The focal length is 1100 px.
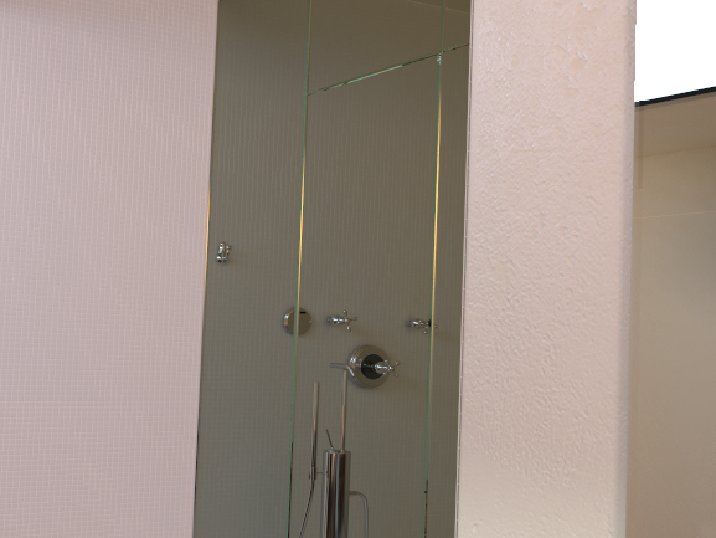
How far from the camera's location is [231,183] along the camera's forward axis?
12.7ft

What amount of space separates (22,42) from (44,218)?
60 cm

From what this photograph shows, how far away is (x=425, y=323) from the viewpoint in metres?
2.90

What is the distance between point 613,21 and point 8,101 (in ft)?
9.86

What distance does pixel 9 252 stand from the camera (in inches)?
142

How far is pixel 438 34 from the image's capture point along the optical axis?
9.67 feet

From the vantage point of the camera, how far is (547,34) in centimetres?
106

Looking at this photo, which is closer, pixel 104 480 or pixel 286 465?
pixel 286 465

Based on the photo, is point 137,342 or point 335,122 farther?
point 137,342

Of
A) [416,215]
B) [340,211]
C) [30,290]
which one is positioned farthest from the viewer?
[30,290]

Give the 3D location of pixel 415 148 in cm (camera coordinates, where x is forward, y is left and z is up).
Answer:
(299, -15, 32)

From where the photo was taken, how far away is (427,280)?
2898 mm

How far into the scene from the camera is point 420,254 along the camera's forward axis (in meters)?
2.93

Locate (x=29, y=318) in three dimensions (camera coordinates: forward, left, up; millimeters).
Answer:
(3636, 1110, -168)

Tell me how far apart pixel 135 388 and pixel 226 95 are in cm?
111

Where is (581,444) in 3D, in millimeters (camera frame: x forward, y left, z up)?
(988, -195, -154)

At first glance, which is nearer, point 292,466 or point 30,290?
point 292,466

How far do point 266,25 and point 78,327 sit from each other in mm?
1223

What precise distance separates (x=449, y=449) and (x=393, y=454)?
0.78 feet

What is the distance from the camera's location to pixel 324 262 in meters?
3.32

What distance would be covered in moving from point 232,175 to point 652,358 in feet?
10.1

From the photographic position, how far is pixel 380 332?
120 inches

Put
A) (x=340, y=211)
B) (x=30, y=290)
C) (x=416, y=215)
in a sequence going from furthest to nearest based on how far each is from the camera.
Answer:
(x=30, y=290), (x=340, y=211), (x=416, y=215)
